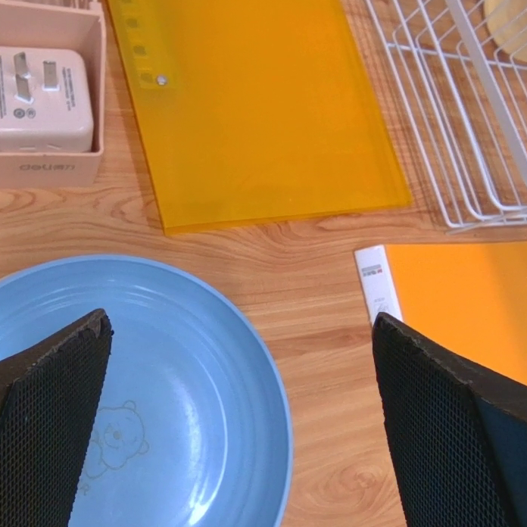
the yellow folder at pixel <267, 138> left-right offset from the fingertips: 19 mm right
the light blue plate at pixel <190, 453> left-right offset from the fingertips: 30 mm left
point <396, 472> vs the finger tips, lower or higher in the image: lower
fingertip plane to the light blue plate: 18 mm
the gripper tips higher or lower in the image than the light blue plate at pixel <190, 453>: higher
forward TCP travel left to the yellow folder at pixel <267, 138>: 244 mm
